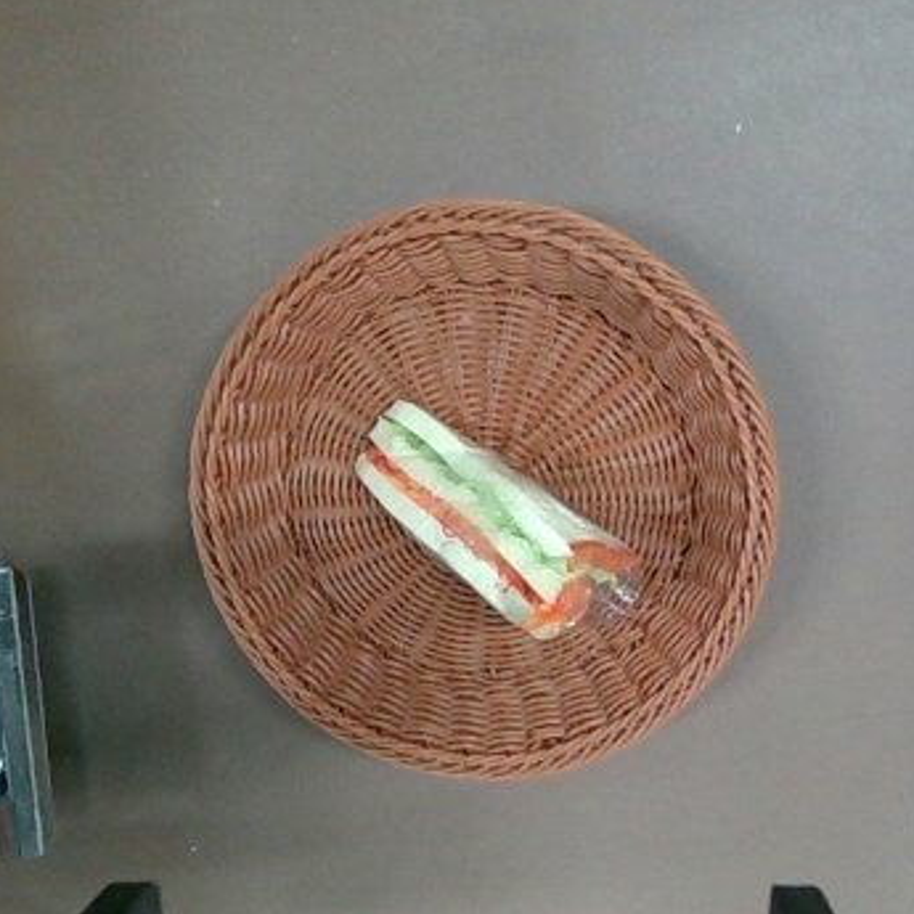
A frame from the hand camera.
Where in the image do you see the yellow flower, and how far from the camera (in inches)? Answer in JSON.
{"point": null, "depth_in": null}
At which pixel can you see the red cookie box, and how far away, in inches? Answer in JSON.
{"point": null, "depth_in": null}
